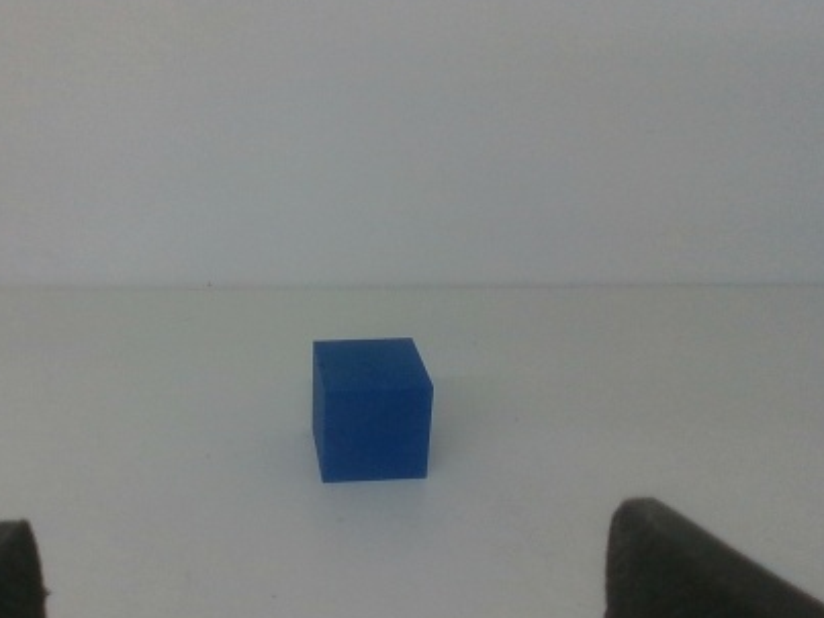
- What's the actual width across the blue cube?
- 2.1 in
